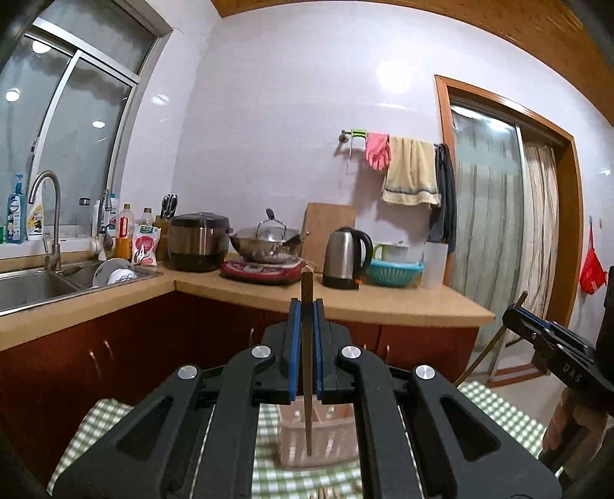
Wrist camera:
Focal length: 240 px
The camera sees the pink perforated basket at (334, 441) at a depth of 10.6 inches.
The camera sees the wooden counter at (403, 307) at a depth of 27.2 inches.
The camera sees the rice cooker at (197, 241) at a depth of 35.0 inches.
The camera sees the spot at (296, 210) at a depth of 49.6 inches.
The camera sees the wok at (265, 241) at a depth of 34.5 inches.
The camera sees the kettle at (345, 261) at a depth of 34.5 inches.
